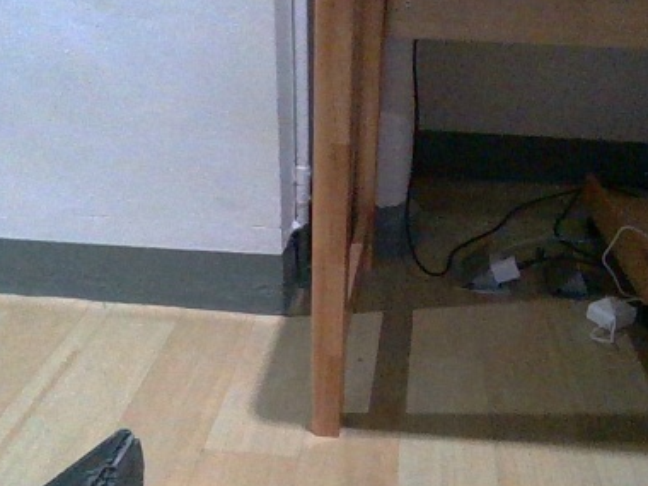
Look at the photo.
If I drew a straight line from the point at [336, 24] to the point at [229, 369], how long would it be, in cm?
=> 52.4 cm
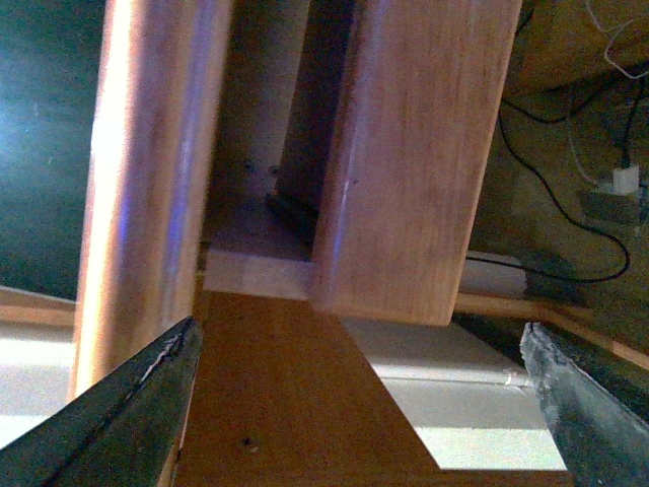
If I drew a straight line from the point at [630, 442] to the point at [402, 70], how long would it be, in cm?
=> 9.6 cm
